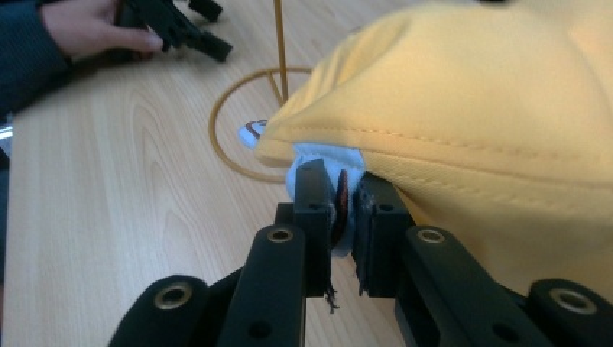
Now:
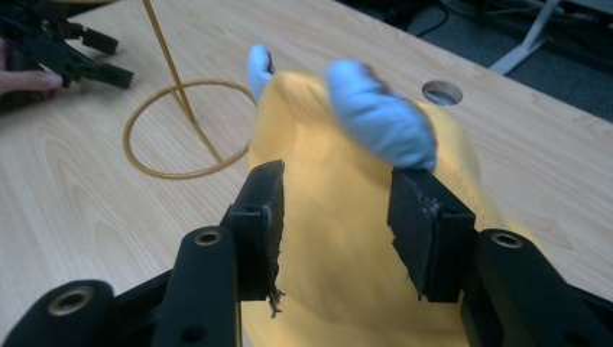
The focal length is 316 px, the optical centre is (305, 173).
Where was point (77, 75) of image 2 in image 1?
[178, 42]
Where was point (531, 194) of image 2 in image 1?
out of view
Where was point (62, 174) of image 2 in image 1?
[144, 145]
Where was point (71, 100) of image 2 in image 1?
[166, 65]
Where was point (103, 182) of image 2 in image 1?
[182, 165]
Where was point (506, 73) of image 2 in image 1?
out of view
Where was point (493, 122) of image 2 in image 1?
out of view
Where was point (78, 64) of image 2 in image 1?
[182, 29]
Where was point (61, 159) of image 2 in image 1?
[146, 129]
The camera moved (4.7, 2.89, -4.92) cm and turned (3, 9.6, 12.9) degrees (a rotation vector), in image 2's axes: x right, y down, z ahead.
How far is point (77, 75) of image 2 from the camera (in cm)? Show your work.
Match in image 1: (178, 42)
Lens distortion: small
Corrected for the turn = (178, 42) rotated by (-3, -9.6, -12.9) degrees = (88, 89)
Disparity in y = 89 − 75 = 14 px
Pixels from centre = 89 − 173 = -84 px
Depth = (focal length × move down − pixels from centre × move ahead) ÷ disparity = (316 × 2.89 − (-84) × (-4.92)) ÷ 14 = (913.24 − 413.28) ÷ 14 = 499.96 ÷ 14 = 35.7 cm
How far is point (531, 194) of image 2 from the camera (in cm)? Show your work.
Match in image 1: out of view, so can't triangulate
Depth ≈ 30.3 cm
